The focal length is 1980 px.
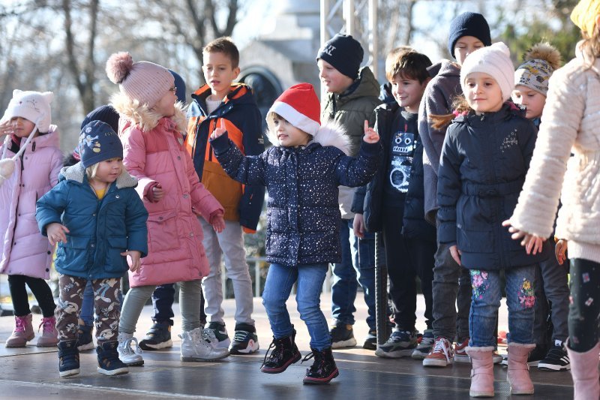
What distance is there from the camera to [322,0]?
18203 millimetres

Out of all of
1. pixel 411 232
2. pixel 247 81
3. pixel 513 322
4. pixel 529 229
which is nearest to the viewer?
pixel 529 229

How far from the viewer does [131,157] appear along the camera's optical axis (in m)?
11.5

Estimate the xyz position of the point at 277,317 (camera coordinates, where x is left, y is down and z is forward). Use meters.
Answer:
(0.12, 0.63, 10.59)

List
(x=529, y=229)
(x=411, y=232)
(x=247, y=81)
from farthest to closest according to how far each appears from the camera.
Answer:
1. (x=247, y=81)
2. (x=411, y=232)
3. (x=529, y=229)

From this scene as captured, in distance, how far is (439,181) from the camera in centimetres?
993

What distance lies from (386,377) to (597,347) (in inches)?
109

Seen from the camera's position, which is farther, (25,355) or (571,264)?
(25,355)

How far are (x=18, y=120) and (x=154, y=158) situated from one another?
189 centimetres

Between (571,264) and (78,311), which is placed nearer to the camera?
(571,264)

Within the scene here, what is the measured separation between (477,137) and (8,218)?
181 inches

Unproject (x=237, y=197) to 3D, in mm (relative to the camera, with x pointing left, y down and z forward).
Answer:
(407, -15, 12891)

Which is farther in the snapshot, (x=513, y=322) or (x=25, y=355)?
(x=25, y=355)

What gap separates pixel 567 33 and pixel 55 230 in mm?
28478

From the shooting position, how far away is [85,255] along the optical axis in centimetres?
1051

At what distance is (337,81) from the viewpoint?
12.9m

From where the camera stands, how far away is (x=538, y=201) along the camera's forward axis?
311 inches

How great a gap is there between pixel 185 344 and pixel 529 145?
3115 millimetres

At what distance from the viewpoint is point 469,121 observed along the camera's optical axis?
9797mm

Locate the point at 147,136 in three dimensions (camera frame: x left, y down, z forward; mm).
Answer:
(906, -374, 11758)

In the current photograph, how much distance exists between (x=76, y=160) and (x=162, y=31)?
4244 centimetres

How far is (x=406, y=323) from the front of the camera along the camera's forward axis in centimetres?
1230

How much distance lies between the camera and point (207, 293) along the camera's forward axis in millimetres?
13023
